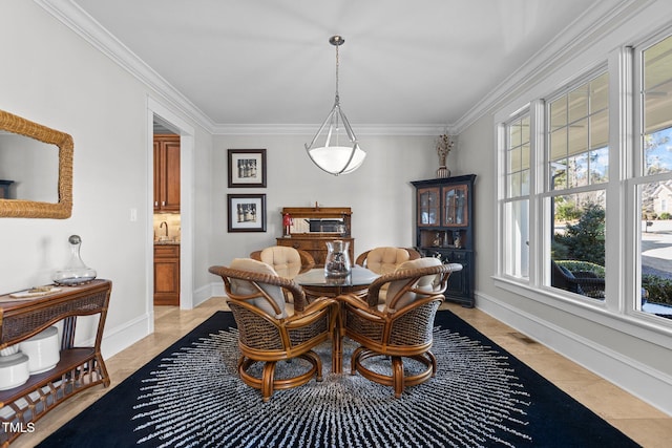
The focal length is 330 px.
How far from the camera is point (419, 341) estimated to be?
2.26 meters

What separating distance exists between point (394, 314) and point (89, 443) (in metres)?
1.80

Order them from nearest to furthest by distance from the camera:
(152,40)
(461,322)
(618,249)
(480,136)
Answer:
(618,249) < (152,40) < (461,322) < (480,136)

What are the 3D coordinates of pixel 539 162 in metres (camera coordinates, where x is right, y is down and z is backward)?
(2.09, -0.64, -3.44)

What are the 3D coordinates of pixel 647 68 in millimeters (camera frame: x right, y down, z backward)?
(2165, -1081, -2326)

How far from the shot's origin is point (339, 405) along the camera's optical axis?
2.10 metres

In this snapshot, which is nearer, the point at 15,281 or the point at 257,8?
the point at 15,281

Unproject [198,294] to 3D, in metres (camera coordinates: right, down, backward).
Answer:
(-1.99, 1.02, -4.86)

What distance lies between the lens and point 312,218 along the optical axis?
5.30m

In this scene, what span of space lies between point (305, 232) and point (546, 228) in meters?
3.24

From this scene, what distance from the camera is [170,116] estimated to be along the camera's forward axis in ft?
13.2

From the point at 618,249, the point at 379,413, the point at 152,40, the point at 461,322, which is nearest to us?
the point at 379,413

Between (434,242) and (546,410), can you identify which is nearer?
(546,410)

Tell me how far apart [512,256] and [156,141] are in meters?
5.06

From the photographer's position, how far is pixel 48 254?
7.64 ft

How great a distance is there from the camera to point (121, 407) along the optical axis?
6.86 feet

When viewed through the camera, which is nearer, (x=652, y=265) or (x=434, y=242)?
(x=652, y=265)

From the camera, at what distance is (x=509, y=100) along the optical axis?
3.88 meters

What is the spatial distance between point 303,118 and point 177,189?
6.98ft

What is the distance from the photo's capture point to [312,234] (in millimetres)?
5152

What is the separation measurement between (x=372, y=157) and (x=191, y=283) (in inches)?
131

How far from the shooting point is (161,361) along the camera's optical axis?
2.80 metres

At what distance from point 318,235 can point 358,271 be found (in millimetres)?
2058
